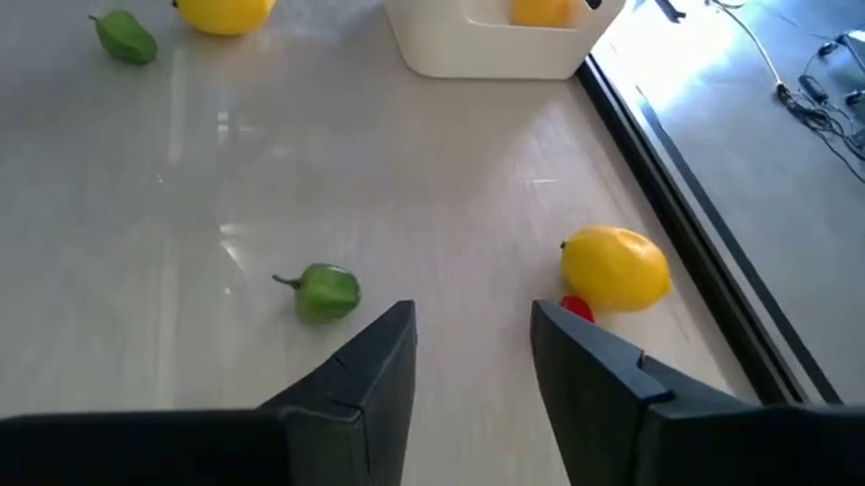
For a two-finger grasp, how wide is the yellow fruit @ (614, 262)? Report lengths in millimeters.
65 millimeters
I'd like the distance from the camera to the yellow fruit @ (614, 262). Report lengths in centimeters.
26.8 centimeters
